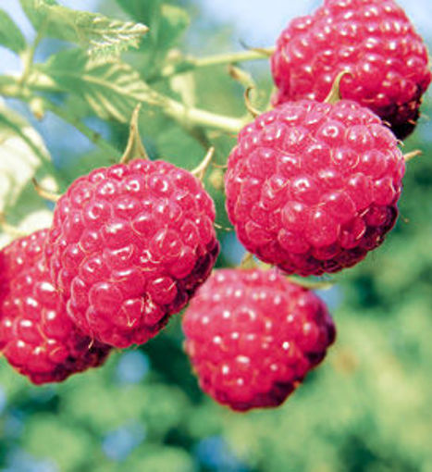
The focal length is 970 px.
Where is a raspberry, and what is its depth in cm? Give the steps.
Position in the image: (130, 248)
Edges: (90, 335), (171, 165)
Apparent size = √((171 - 90)² + (335 - 165)²) = 188 px
Real size ≈ 2.0 cm
Depth = focal length · real size / apparent size = 970 · 2.0 / 188 = 10.3 cm
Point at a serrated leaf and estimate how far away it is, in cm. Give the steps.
Position in the image: (98, 82)
Edges: (48, 61), (141, 101)
Apparent size = √((141 - 48)² + (101 - 61)²) = 101 px
Real size ≈ 1.3 cm
Depth = focal length · real size / apparent size = 970 · 1.3 / 101 = 12.5 cm
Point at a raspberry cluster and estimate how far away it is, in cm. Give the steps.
Position in the image: (314, 185)
Edges: (240, 239), (389, 131)
Apparent size = √((389 - 240)² + (239 - 131)²) = 184 px
Real size ≈ 2.0 cm
Depth = focal length · real size / apparent size = 970 · 2.0 / 184 = 10.5 cm
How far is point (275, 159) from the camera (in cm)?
10.6
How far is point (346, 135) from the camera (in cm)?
10.5
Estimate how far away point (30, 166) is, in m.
0.14
